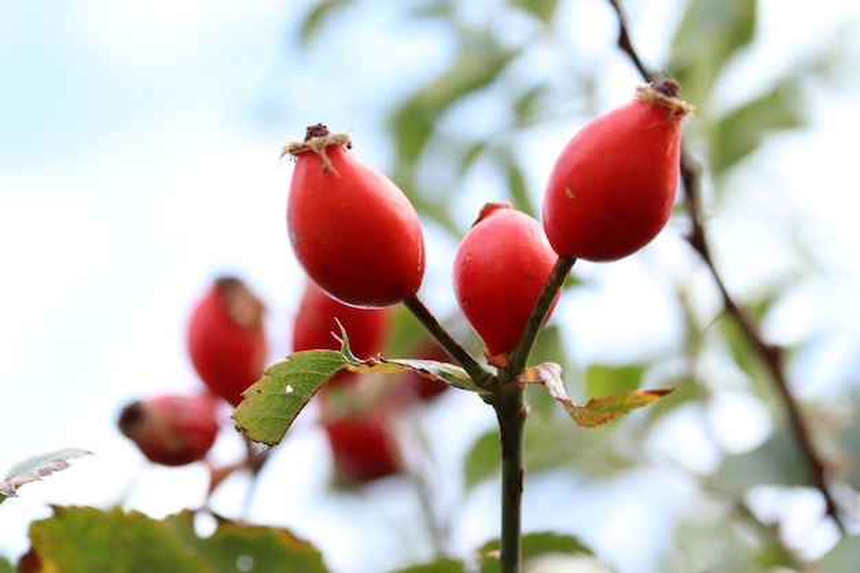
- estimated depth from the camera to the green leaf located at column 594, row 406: 185 mm
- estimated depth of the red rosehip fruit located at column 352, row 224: 182 mm
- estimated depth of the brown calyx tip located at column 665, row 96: 181 mm
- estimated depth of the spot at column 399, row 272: 185 mm
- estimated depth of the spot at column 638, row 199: 179 mm
